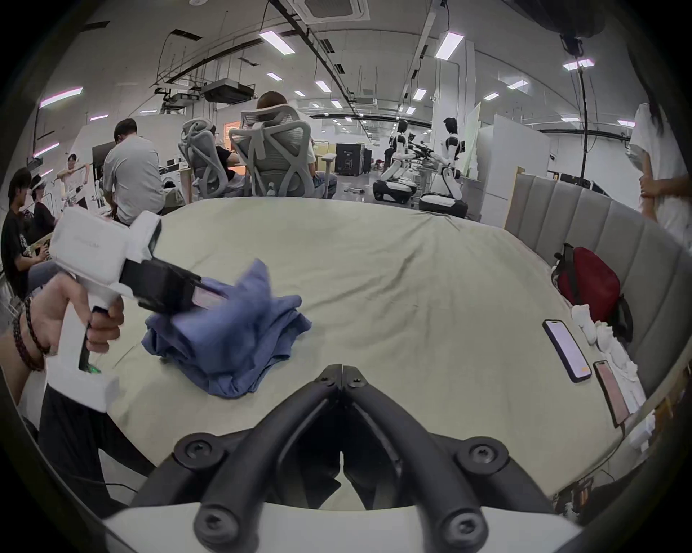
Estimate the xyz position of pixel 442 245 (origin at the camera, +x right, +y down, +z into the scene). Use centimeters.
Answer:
(30.1, -9.7, 59.0)

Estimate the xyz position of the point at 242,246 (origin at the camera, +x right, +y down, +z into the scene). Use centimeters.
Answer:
(-27.8, -8.2, 49.9)

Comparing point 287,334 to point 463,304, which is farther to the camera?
point 463,304

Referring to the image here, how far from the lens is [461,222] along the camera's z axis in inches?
34.81

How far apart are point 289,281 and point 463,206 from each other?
9.339 ft

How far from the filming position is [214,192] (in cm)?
140.9

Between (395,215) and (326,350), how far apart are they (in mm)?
734

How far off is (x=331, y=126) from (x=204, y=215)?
24.474 ft

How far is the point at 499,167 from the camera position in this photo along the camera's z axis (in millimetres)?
2054

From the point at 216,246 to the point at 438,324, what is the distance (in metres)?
0.566

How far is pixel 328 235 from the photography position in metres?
0.585

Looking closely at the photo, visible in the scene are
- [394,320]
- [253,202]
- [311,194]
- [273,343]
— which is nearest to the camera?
[273,343]

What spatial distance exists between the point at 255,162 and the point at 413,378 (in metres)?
1.334

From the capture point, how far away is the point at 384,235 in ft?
2.032

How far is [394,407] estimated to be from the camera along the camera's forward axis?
67 millimetres

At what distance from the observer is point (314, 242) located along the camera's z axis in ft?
1.759

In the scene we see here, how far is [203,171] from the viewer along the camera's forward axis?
4.226 feet

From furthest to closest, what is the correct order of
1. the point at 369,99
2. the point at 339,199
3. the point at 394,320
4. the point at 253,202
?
the point at 369,99
the point at 339,199
the point at 253,202
the point at 394,320

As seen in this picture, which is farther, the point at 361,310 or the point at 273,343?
the point at 361,310

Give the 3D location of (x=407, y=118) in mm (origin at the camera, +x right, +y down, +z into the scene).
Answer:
(2183, -5649, 5670)

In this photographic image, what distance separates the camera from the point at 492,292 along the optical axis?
0.385 m

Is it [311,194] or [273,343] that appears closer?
[273,343]

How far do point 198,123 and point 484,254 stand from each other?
1.989 m
